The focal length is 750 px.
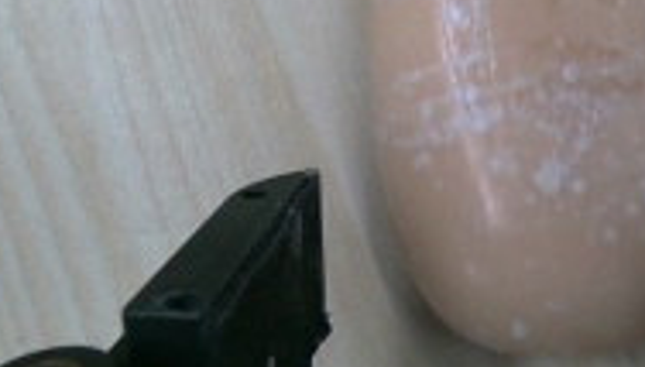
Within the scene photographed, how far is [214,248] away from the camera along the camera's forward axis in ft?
0.258

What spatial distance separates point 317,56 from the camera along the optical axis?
0.432 feet

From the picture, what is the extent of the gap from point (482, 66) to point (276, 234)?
0.123 ft

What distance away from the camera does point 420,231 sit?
0.106 metres

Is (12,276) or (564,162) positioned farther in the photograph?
(12,276)

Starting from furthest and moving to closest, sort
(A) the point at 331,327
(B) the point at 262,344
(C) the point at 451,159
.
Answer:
(A) the point at 331,327 → (C) the point at 451,159 → (B) the point at 262,344

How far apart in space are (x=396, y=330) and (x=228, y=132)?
44mm

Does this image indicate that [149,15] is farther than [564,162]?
Yes

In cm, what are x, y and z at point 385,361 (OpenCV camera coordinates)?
(1.1, 3.0, 12.7)

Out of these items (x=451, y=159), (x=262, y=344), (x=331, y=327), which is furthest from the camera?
(x=331, y=327)

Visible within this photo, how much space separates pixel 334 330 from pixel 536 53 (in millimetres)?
59

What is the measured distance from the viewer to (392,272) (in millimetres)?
128

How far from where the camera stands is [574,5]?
9.6 cm

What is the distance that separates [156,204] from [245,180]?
0.051 feet

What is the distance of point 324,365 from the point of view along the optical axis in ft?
0.424

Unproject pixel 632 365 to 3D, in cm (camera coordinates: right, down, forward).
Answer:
(5.2, 3.1, 12.0)

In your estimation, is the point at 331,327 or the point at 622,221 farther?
the point at 331,327

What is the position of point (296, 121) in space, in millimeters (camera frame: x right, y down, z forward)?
(-4, -11, 132)

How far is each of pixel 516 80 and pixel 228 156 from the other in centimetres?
5.5

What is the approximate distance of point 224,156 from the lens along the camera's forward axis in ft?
0.438

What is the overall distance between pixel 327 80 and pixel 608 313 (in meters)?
0.062

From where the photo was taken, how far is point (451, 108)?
0.329ft

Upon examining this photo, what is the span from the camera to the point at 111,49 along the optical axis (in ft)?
0.452
